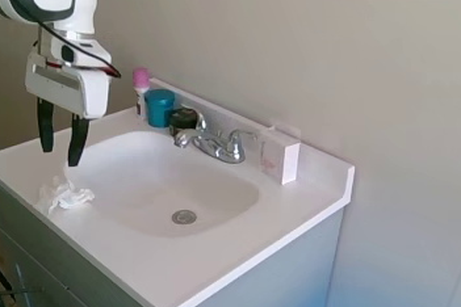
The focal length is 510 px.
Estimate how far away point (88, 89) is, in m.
0.803
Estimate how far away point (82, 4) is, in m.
0.802
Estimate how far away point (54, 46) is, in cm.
80.8
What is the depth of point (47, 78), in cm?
87.2
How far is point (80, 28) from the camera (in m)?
0.816
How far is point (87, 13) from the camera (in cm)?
81.9
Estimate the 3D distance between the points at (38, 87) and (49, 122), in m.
0.064
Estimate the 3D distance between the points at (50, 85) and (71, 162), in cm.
13.2
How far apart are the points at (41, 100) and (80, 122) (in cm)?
11.3
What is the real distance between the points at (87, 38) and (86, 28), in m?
0.016
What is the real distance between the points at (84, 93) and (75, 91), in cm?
3.2
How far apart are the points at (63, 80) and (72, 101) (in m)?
0.044
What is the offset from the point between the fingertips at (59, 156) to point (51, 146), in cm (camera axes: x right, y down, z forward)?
-2.3, -2.2, 2.5
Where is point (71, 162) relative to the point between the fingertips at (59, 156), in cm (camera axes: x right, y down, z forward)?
3.2, 1.3, -3.4
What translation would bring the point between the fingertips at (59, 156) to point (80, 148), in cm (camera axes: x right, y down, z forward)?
4.8, -0.9, -3.5
